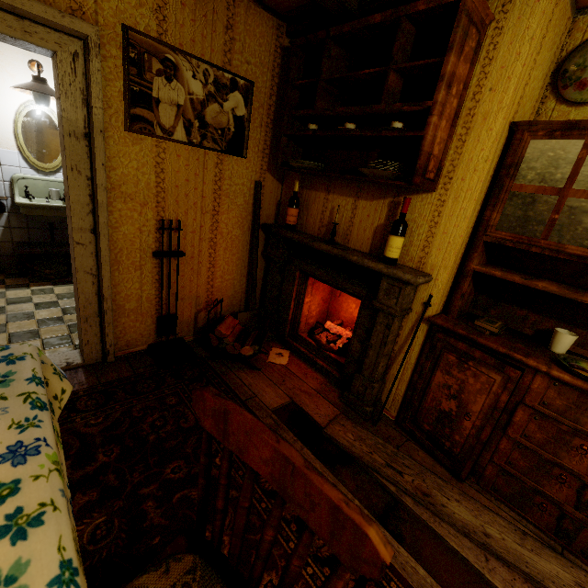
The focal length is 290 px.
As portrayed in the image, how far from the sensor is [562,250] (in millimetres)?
1603

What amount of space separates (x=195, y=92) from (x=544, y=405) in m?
3.10

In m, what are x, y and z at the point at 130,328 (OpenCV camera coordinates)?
(-1.42, 0.30, 2.55)

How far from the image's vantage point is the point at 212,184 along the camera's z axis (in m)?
2.56

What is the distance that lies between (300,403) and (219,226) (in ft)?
5.72

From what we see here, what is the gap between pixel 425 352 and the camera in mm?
2123

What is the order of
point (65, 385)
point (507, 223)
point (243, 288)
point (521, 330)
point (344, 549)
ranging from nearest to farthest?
point (344, 549), point (65, 385), point (507, 223), point (521, 330), point (243, 288)

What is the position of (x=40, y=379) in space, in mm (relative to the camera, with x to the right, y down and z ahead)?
(-905, 307, 1052)

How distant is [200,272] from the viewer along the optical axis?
2.80 metres

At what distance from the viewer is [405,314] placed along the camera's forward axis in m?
2.18

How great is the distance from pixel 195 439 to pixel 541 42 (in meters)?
3.08

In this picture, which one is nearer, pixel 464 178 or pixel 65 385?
pixel 65 385

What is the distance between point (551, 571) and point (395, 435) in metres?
0.99

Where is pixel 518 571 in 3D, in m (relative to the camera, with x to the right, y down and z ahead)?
(1.15, 1.41, 1.50)

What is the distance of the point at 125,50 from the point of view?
1.86 metres

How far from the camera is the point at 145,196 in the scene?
2.25 meters

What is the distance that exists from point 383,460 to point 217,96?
9.72 feet

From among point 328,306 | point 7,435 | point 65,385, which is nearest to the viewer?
point 7,435

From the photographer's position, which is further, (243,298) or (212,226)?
(243,298)

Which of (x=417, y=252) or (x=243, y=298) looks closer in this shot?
(x=417, y=252)

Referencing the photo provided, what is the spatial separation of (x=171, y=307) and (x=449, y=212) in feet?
7.86

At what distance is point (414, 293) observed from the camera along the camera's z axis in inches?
84.6

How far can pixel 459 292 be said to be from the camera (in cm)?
204
